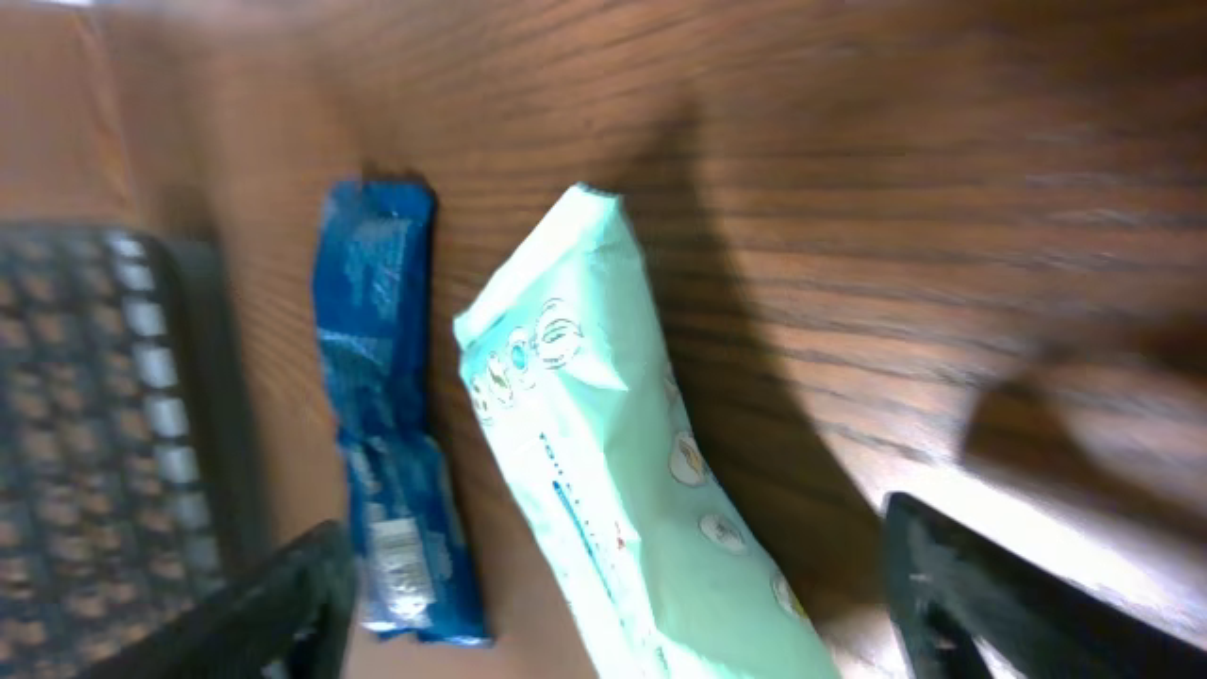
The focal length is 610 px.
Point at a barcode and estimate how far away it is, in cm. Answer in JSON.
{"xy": [400, 559], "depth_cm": 22.2}
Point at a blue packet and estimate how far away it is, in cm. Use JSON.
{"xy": [421, 595], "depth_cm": 22.5}
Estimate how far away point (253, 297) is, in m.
0.39
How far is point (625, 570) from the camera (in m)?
0.12
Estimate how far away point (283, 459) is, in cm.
41.6
